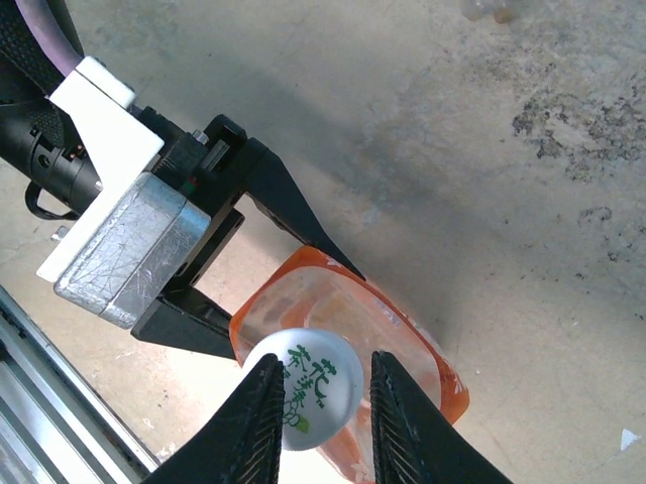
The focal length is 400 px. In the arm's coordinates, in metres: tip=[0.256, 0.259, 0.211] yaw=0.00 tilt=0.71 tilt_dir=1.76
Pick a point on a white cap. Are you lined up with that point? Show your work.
White cap: pixel (324, 372)
Going straight down, the gripper lands at: (337, 367)
Error right in the image: about -0.004 m
Error up in the image: about -0.001 m
Image right, in the arm's axes = (cos(yaw), sin(yaw)) = (cos(0.00), sin(0.00)) = (1.000, 0.000)
Image up, in the arm's axes = (-sin(yaw), cos(yaw)) = (0.000, 1.000)
Move = error right * image right + error up * image up = -0.004 * (1.000, 0.000) + (-0.001) * (0.000, 1.000) = (-0.004, -0.001) m
Target = tip + move = (0.256, 0.259) + (-0.004, -0.001) = (0.252, 0.258) m
Length of the move = sqrt((-0.004)^2 + (-0.001)^2) = 0.004 m
Lined up (within 0.02 m)? 0.004 < 0.02, so yes
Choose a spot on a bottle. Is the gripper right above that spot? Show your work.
Bottle: pixel (313, 291)
Going straight down, the gripper lands at: (337, 367)
Error right in the image: about -0.020 m
Error up in the image: about 0.026 m
Image right, in the arm's axes = (cos(yaw), sin(yaw)) = (cos(0.00), sin(0.00)) = (1.000, 0.000)
Image up, in the arm's axes = (-sin(yaw), cos(yaw)) = (0.000, 1.000)
Move = error right * image right + error up * image up = -0.020 * (1.000, 0.000) + 0.026 * (0.000, 1.000) = (-0.020, 0.026) m
Target = tip + move = (0.256, 0.259) + (-0.020, 0.026) = (0.236, 0.285) m
Length of the move = sqrt((-0.020)^2 + 0.026^2) = 0.033 m
Lined up (within 0.02 m)? 0.033 >= 0.02, so no
